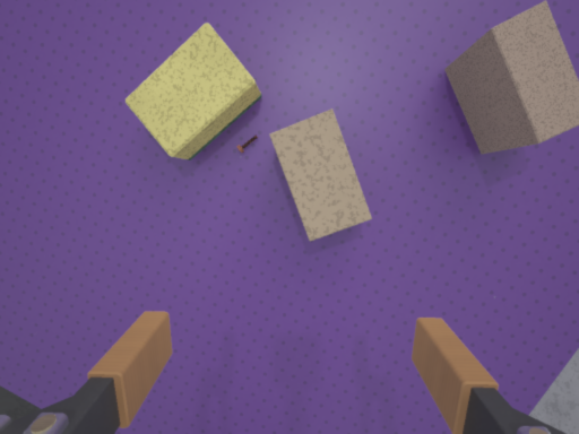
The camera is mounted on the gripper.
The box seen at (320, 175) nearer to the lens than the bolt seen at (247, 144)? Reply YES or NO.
YES
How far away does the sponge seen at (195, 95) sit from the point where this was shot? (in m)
The camera sees the sponge seen at (195, 95) at a depth of 0.225 m.
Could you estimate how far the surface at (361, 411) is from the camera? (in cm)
Seen from the camera, the surface at (361, 411) lies at a depth of 28.4 cm.
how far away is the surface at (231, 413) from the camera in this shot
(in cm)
The camera is separated from the surface at (231, 413) by 29.4 cm.
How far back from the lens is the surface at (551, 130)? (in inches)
Along the camera's viewing axis, the surface at (551, 130) is 7.3 in out.
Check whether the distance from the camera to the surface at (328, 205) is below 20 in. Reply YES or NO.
YES
